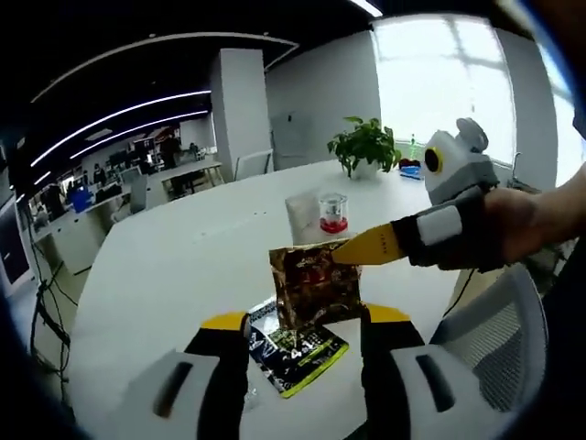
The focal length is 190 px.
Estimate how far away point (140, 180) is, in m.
1.52
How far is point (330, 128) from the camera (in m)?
2.71
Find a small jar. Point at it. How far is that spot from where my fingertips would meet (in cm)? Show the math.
Where the fingertips would meet: at (292, 294), depth ≈ 12.4 cm
Small jar: at (332, 212), depth ≈ 28.4 cm
Forward = object depth - fingertip depth = 28.4 - 12.4 = 16.0 cm
Right of the fingertips ≈ 5.6 cm
Down from the fingertips ≈ -6.1 cm
Straight-line distance = √(forward² + right² + down²) = √(16.0² + 5.6² + (-6.1)²) = 18.0 cm
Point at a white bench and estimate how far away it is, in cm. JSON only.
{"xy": [174, 267], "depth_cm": 40.9}
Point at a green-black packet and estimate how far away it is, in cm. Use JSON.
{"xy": [298, 347], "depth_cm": 22.9}
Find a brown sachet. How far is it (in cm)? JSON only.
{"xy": [315, 286], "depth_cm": 13.6}
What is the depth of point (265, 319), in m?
0.28
